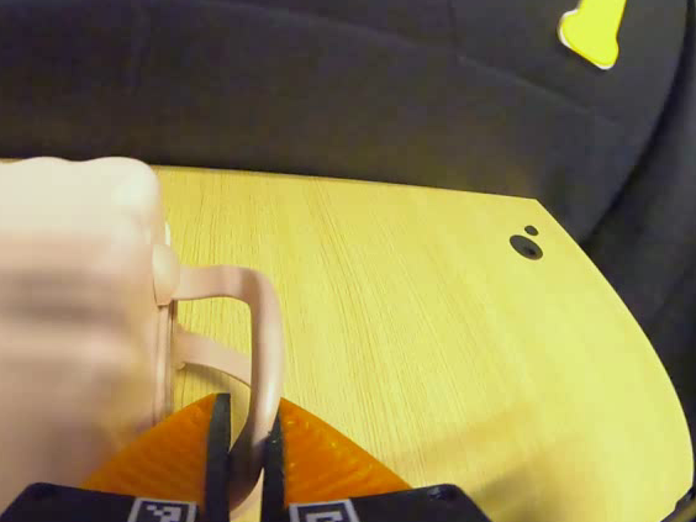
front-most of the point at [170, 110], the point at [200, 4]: The point at [200, 4]
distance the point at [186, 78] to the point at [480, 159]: 42.2 cm
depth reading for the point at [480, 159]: 55.5 cm
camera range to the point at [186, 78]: 33.1 cm
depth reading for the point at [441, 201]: 56.6 cm
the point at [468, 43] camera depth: 37.0 cm
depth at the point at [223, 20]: 27.9 cm
